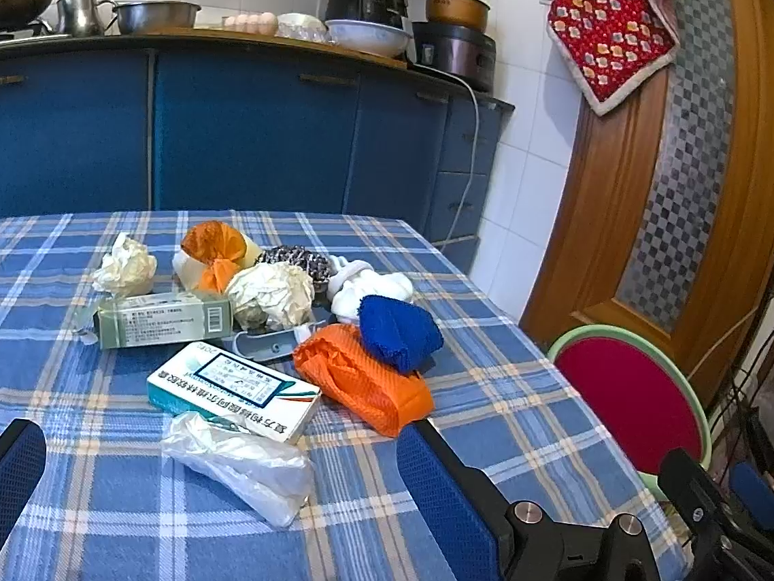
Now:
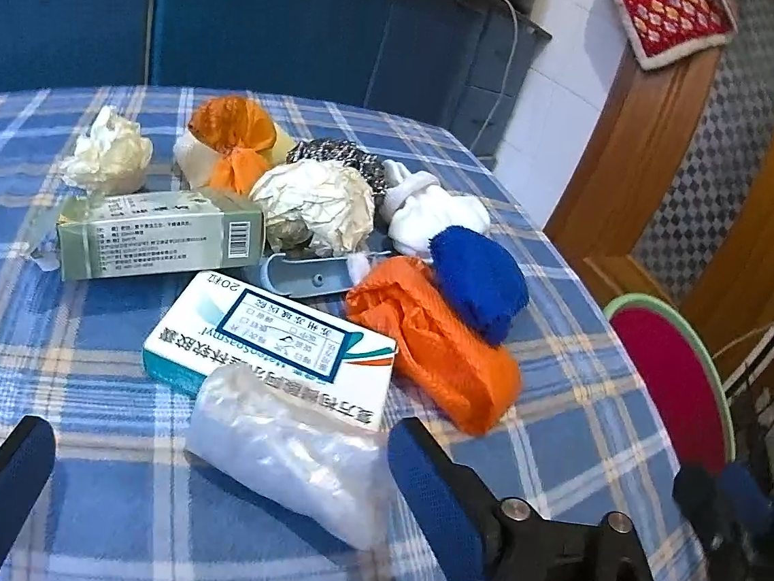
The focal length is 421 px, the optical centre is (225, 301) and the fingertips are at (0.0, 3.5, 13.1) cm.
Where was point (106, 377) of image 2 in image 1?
[130, 410]
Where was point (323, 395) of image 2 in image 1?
[254, 414]
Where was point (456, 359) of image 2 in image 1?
[372, 386]
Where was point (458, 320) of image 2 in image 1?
[373, 359]
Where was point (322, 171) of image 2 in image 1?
[271, 270]
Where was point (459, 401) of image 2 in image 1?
[378, 415]
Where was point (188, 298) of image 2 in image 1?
[179, 356]
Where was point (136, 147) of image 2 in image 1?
[145, 262]
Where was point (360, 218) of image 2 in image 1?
[300, 300]
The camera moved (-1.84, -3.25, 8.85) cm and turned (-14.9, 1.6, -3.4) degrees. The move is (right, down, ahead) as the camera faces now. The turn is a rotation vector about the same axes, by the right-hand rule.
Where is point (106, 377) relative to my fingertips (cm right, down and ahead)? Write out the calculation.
In image 1: (130, 410)
Lens distortion: small
Without the rotation = (130, 410) rotated by (14.9, -1.6, 3.4) degrees = (118, 293)
Shift in y = 293 − 377 = -84 px
Pixels from centre = 293 − 301 = -8 px
Depth = (focal length × move down − pixels from centre × move ahead) / shift = (421 × (-3.25) − (-8) × 8.85) / (-84) = (-1368.25 − (-70.8)) / (-84) = -1297.45 / (-84) = 15.4 cm
Right of the camera ≈ -4.6 cm
Down from the camera ≈ 2.9 cm
From the fingertips = (right, down, depth) − fingertips = (-4.6, 2.9, 15.4) − (0.0, 3.5, 13.1) = (-4.6, -0.6, 2.3) cm
Would the fingertips close on that exact spot? no
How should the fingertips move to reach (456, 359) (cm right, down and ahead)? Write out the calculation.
In image 1: (372, 386)
Lens distortion: too large to triangulate
Estimated depth ≈ 15.1 cm
Right of the camera ≈ 9.4 cm
Down from the camera ≈ 2.4 cm
From the fingertips = (right, down, depth) − fingertips = (9.4, 2.4, 15.1) − (0.0, 3.5, 13.1) = (9.4, -1.1, 2.0) cm
Would the fingertips close on that exact spot? no
